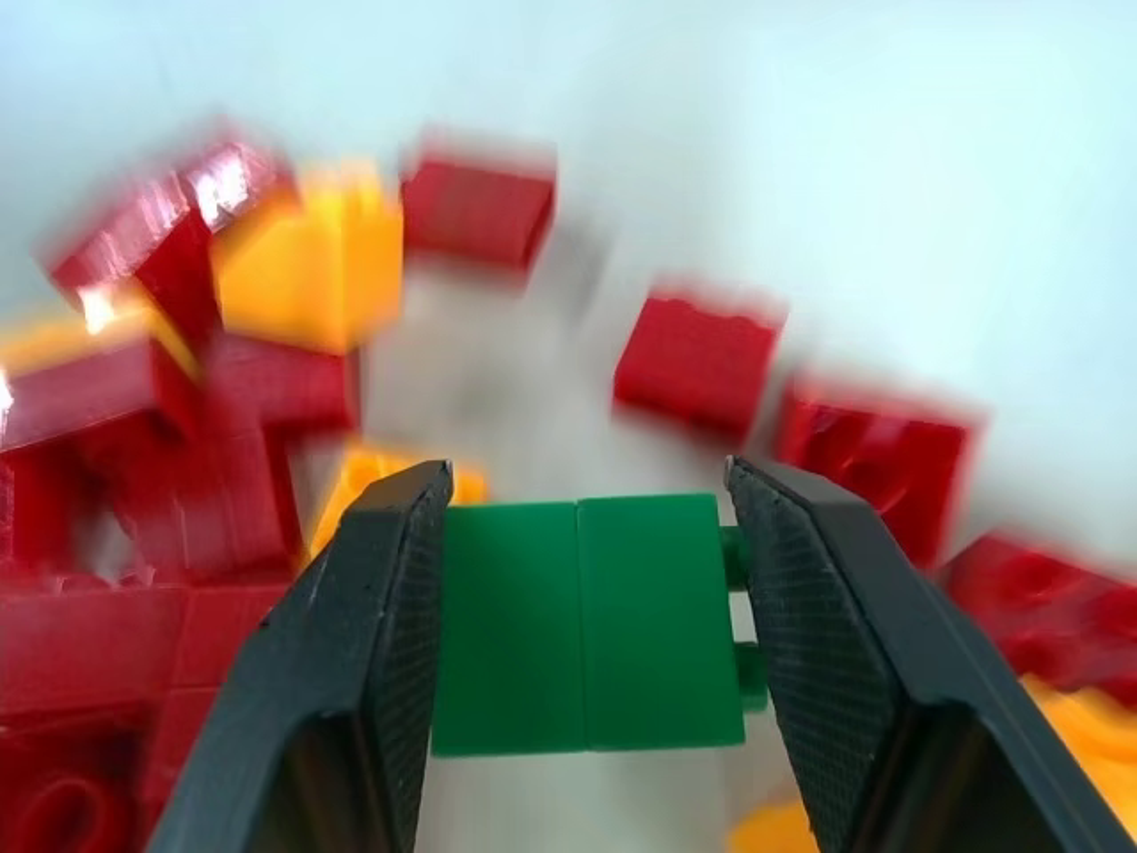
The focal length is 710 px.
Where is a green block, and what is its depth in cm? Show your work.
Location: (592, 619)
Endpoints: (590, 497), (600, 750)
Apparent size = sqrt((600 - 590)^2 + (750 - 497)^2) = 253 px
Real size ≈ 3.2 cm
Depth = focal length * real size / apparent size = 710 * 3.2 / 253 = 9.0 cm
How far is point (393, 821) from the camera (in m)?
0.065
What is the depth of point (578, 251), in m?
0.188
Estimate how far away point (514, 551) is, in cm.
9.7
